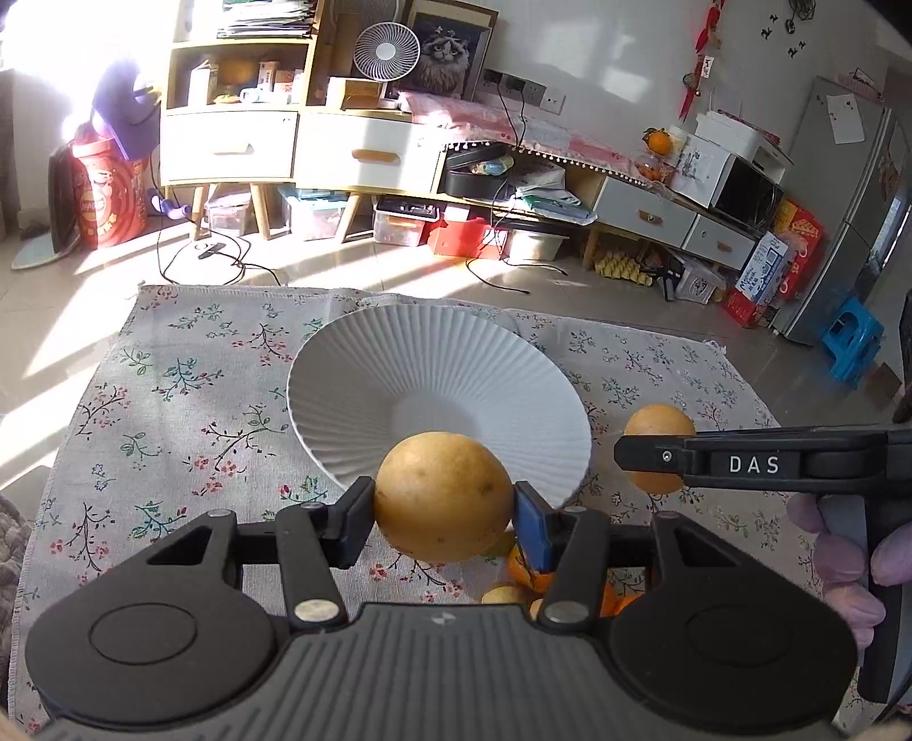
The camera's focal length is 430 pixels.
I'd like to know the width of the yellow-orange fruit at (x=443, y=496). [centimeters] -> 3.9
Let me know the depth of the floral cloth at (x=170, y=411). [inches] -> 7.9
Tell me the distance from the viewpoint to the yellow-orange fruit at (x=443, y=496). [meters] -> 0.108
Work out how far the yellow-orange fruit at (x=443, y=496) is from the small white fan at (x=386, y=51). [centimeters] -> 94.5
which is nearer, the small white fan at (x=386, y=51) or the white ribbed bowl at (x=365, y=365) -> white ribbed bowl
